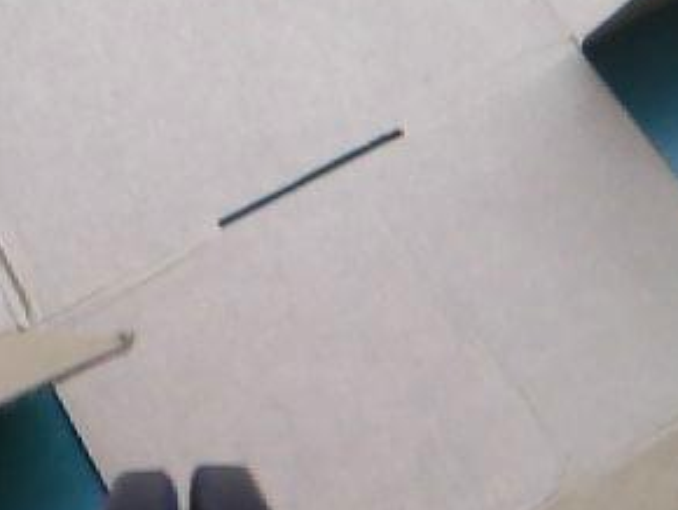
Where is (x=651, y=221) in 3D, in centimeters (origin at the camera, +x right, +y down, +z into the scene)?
(8.1, -0.9, 32.3)

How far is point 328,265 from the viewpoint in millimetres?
302

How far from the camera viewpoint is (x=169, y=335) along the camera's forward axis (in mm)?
288

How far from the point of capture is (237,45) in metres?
0.319

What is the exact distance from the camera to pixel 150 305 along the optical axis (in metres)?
0.289

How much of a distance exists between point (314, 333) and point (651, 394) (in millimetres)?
85

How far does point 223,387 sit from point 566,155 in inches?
4.50

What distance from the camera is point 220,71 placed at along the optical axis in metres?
0.315

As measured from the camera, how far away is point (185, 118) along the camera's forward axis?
1.012 feet

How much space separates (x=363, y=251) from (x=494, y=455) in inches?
2.37

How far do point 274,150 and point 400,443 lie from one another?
8.3 cm

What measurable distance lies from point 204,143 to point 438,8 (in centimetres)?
7.9

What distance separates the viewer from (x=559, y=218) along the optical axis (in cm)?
31.8

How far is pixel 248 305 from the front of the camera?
29.4 centimetres

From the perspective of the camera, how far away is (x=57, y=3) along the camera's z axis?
1.027ft

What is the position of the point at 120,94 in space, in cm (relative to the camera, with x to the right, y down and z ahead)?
(-5.9, -4.3, 30.7)

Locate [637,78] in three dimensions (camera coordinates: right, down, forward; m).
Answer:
(0.081, -0.049, 0.337)
